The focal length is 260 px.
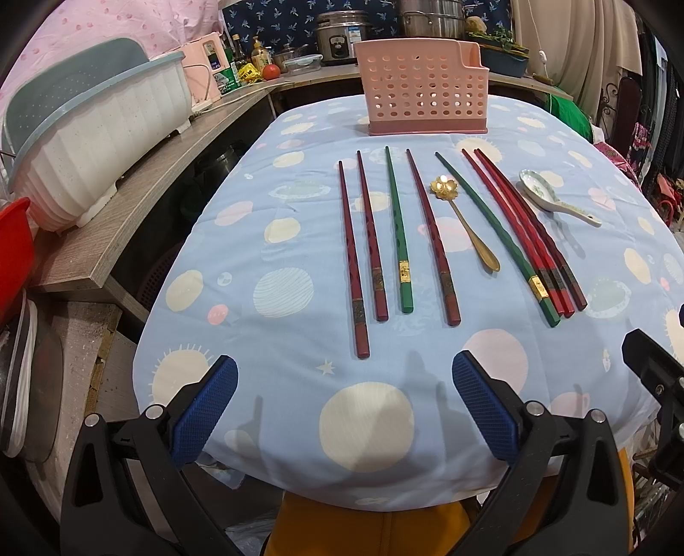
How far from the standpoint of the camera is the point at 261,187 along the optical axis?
302 millimetres

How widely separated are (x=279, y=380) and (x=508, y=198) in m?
0.258

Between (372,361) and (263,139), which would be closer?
(372,361)

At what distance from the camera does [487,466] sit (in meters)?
0.097

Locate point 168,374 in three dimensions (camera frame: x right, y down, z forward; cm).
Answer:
(-13.7, 7.6, 16.3)

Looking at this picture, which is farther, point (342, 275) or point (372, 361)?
point (342, 275)

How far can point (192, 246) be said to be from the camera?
0.256 m

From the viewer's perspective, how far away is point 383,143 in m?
0.321

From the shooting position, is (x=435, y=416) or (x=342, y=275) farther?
(x=342, y=275)

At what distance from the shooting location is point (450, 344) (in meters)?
0.147

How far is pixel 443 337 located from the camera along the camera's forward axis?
0.495ft

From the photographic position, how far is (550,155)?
0.260 metres

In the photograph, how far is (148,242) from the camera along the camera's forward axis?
0.551 meters

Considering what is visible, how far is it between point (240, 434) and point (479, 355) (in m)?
0.153

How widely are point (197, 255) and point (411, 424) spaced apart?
0.245 m

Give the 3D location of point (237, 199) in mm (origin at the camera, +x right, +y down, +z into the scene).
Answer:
(-130, -96, 296)

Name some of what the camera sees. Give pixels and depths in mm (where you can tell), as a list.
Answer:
- blue patterned tablecloth [299, 214]: 250 mm
- pink perforated utensil basket [421, 99]: 286 mm
- white dish rack [94, 141]
- red basin [13, 252]
- white ceramic spoon [552, 199]: 201 mm
- gold spoon [468, 223]: 206 mm

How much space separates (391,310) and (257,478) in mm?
143
